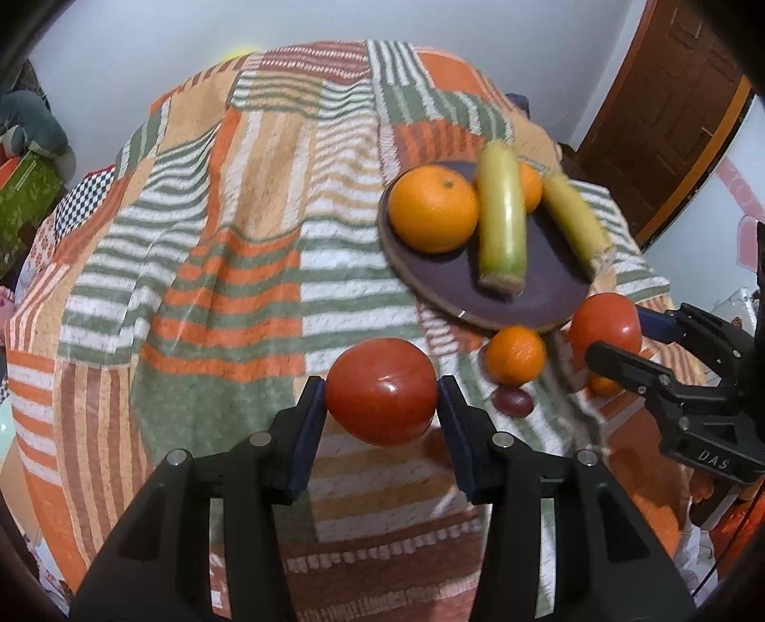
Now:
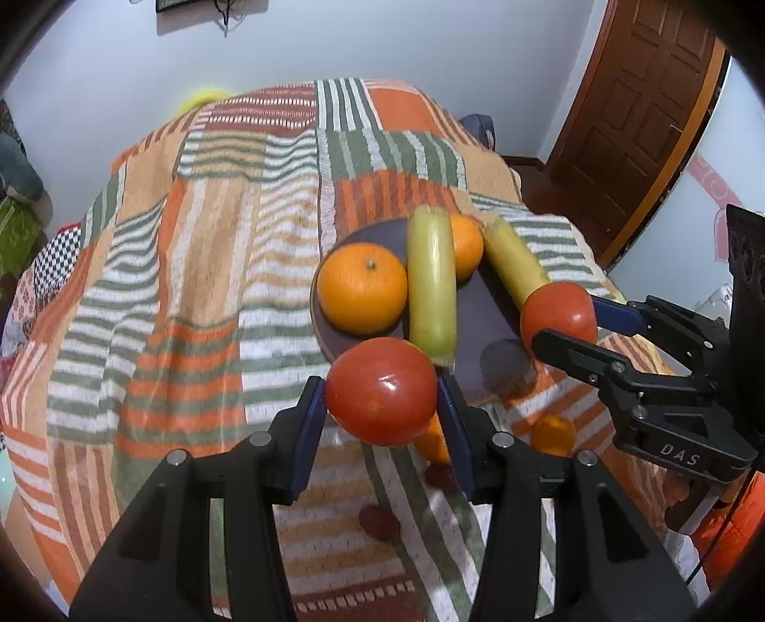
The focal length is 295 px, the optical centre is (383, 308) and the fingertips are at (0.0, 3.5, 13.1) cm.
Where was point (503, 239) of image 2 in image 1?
[560, 187]
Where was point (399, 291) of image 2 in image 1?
[472, 213]
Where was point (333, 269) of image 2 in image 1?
[407, 186]
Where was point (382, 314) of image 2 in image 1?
[455, 232]
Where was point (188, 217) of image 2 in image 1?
[244, 141]
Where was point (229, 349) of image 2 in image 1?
[289, 257]
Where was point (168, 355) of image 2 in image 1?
[217, 261]
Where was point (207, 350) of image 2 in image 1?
[261, 262]
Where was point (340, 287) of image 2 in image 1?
[414, 202]
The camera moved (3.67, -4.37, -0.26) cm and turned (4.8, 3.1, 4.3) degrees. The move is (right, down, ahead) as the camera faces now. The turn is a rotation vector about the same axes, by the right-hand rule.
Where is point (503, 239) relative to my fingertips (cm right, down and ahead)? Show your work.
Same point in image 1: (560, 187)
Lens distortion: too large to triangulate
Depth by eye ≈ 23.5 cm
Right of the camera ≈ 10.3 cm
Down from the camera ≈ -6.0 cm
From the fingertips = (right, down, depth) − fingertips = (10.3, -6.0, 23.5) − (0.0, 3.5, 13.1) = (10.3, -9.5, 10.4) cm
Between the fingers? no
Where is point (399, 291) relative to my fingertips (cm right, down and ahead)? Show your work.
Same point in image 1: (472, 213)
Lens distortion: too large to triangulate
Depth by eye ≈ 20.2 cm
Right of the camera = (x − centre x) × depth ÷ focal length = (399 − 383) × 20.2 ÷ 295 = 1.1 cm
Down from the camera = (y − centre y) × depth ÷ focal length = (291 − 308) × 20.2 ÷ 295 = -1.2 cm
From the fingertips = (right, down, depth) − fingertips = (1.1, -1.2, 20.2) − (0.0, 3.5, 13.1) = (1.1, -4.7, 7.1) cm
Between the fingers? no
